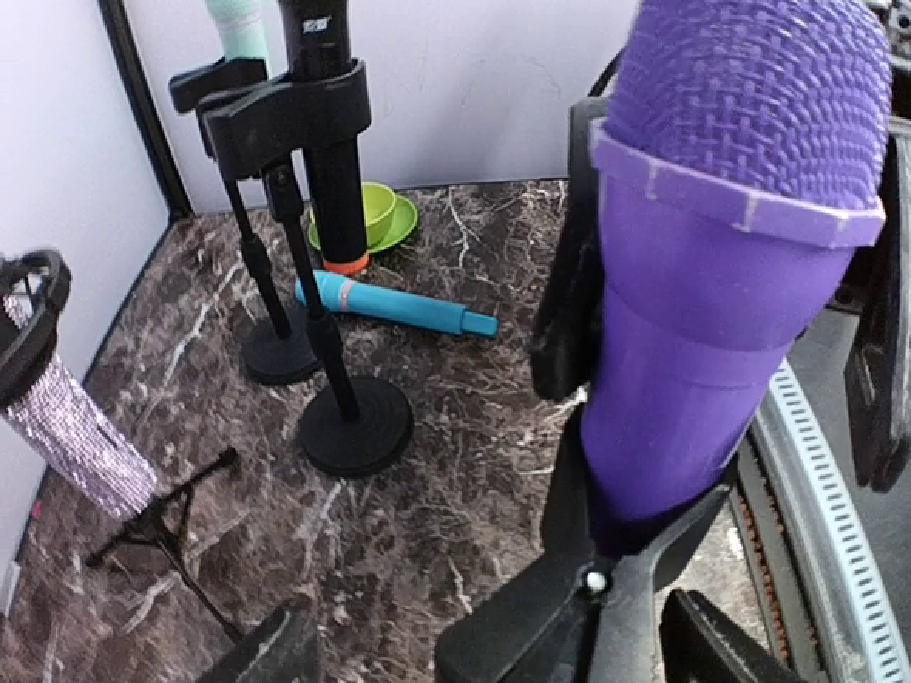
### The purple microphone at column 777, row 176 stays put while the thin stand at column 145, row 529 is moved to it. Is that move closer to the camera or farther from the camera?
closer

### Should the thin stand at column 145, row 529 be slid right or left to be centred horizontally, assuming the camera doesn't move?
right

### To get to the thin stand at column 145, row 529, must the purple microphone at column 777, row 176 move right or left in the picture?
left

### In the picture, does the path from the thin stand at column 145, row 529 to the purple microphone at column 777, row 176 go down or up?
up

